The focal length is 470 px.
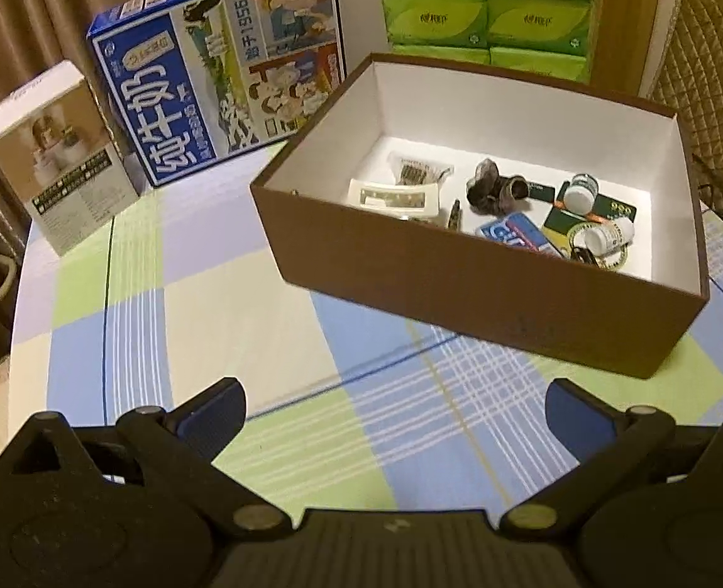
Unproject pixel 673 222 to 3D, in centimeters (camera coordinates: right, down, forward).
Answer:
(27.8, -6.1, 34.7)

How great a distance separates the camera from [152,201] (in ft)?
1.80

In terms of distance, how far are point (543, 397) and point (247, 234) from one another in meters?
0.34

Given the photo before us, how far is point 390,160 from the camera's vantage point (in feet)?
1.71

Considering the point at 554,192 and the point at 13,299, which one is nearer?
the point at 554,192

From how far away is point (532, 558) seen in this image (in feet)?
0.17

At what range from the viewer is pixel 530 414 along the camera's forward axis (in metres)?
0.34

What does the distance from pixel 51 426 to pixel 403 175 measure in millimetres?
428

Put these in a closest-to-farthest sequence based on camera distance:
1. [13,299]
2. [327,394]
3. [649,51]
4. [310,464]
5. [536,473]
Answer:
[536,473] < [310,464] < [327,394] < [649,51] < [13,299]

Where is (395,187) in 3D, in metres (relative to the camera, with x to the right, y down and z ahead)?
(0.031, -0.099, 0.430)

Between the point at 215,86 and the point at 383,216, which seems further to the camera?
the point at 215,86

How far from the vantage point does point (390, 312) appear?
16.13 inches

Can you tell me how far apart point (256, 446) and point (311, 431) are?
4.6cm

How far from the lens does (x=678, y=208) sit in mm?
333

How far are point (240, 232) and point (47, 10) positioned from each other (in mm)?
1145

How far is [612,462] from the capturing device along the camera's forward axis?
71mm

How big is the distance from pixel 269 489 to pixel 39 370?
0.954 feet

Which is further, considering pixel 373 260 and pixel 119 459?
pixel 373 260

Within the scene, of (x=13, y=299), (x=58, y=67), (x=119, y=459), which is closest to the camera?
(x=119, y=459)

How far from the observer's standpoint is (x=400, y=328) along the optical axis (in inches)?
15.80

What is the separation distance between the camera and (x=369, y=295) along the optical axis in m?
0.40

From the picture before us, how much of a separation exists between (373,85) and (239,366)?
1.114ft

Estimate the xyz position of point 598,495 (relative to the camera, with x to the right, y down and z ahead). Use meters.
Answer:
(0.037, 0.033, 0.063)
